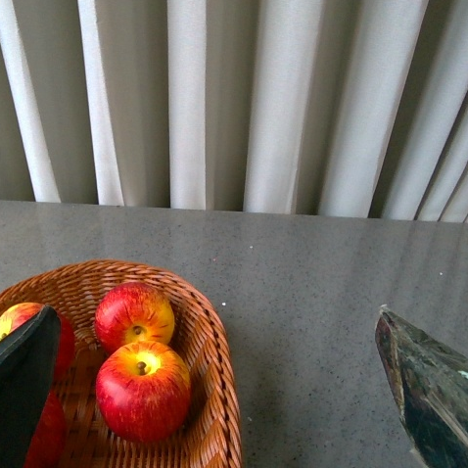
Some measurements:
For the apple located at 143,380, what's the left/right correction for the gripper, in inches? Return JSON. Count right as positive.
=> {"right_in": -1.3}
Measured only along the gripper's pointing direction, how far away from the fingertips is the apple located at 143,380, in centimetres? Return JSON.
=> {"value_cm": 11.0}
